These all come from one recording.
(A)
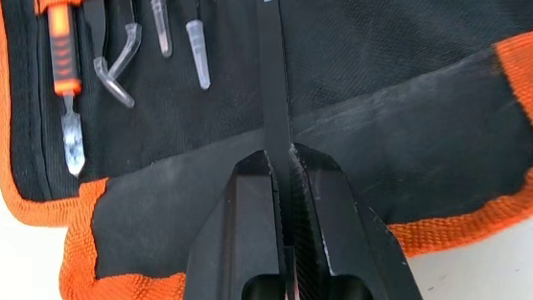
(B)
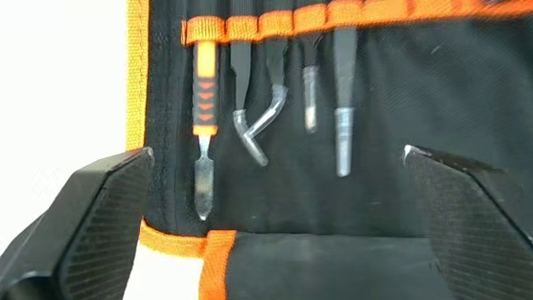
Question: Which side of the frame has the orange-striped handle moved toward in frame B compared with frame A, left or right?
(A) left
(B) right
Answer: B

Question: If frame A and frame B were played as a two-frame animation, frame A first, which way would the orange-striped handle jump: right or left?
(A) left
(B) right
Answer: B

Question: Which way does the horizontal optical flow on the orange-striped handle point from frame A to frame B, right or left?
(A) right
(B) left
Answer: A

